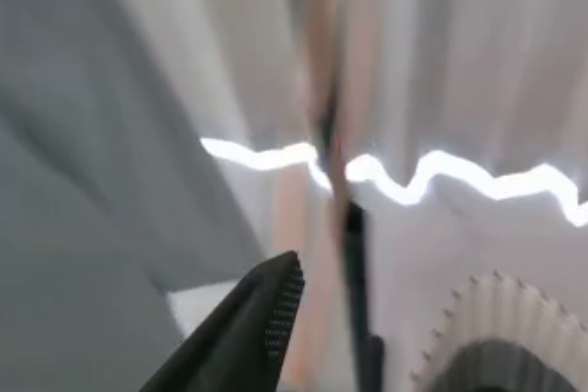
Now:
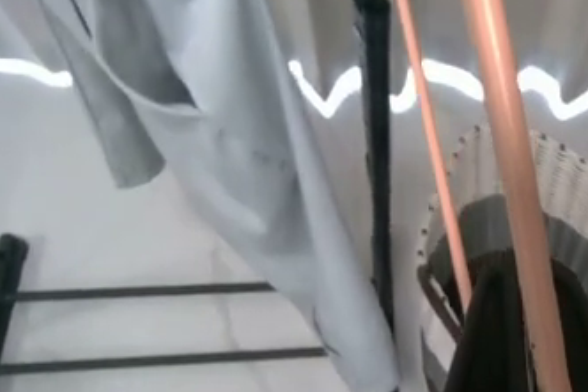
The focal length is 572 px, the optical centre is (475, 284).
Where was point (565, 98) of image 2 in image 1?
[581, 200]
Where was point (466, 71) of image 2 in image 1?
[479, 166]
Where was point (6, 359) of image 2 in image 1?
out of view
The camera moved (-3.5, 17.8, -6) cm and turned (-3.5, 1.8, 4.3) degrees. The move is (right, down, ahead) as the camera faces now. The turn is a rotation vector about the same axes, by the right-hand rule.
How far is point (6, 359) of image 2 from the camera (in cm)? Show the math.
Same point in image 1: out of view, so can't triangulate
Depth ≈ 102.5 cm
